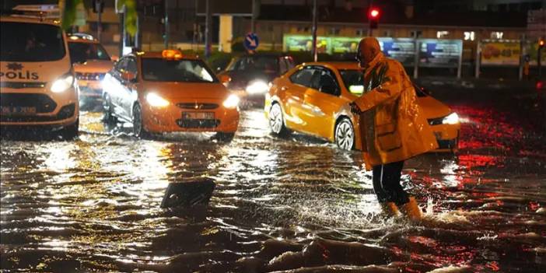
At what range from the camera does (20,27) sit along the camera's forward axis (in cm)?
1539

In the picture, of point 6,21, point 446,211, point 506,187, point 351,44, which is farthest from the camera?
point 351,44

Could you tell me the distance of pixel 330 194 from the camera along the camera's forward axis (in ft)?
34.7

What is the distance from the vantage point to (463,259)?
24.6ft

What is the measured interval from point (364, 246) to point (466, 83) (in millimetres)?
39042

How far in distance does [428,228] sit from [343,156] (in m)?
5.67

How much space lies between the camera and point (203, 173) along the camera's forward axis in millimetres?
12312

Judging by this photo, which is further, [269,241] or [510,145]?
[510,145]

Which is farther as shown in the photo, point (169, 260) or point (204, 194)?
point (204, 194)

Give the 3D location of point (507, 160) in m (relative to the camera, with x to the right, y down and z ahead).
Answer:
(3.61, 0.37, 14.36)

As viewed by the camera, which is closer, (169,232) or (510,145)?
(169,232)

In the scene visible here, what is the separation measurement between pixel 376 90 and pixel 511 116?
56.1ft

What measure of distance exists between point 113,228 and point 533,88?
37622mm

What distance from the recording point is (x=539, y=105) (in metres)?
30.4

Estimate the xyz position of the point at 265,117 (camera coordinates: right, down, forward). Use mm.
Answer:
(-155, -391, 19531)

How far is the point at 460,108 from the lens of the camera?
27297 mm

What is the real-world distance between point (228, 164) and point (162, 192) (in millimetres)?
2699

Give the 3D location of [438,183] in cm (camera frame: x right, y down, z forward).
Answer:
(209, 59, 1179)

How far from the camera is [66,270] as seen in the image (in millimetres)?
7070

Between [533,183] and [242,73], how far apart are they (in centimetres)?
1579

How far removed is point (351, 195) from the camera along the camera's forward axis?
34.6 ft

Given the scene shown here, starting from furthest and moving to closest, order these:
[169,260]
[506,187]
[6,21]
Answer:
[6,21] → [506,187] → [169,260]

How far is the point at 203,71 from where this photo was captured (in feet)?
56.9
